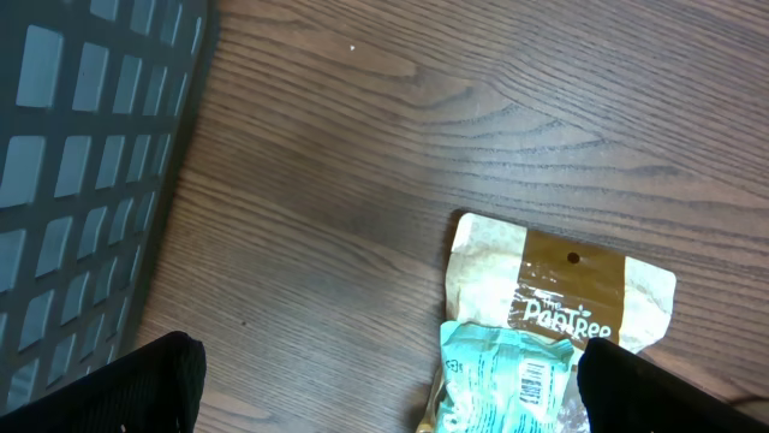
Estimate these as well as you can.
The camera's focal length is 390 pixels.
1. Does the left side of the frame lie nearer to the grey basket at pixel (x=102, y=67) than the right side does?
yes
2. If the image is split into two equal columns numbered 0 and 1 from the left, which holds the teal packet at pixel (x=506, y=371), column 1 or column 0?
column 1
